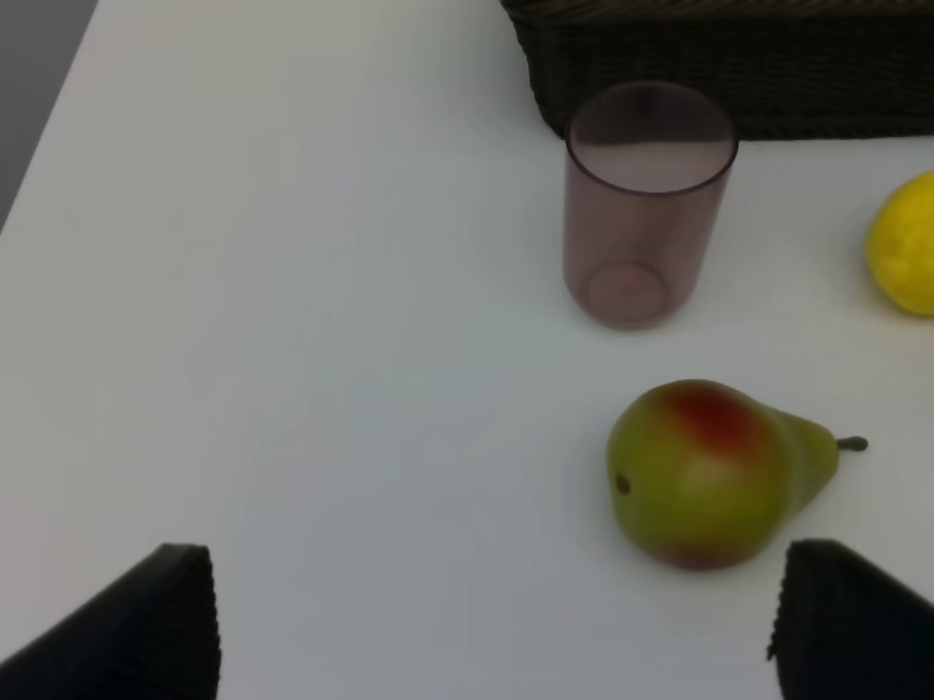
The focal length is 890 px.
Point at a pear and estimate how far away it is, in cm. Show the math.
Pixel: (711, 476)
Edges: (676, 564), (746, 395)
Size in the image = sqrt((746 - 676)**2 + (564 - 395)**2) = 183 px
True size ~ 6.0 cm
Distance from the camera = focal length * true size / size in the image = 890 * 6.0 / 183 = 29.2 cm
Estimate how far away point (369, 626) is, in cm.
30.7
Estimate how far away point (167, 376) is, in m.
0.36
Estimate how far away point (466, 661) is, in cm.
30.0
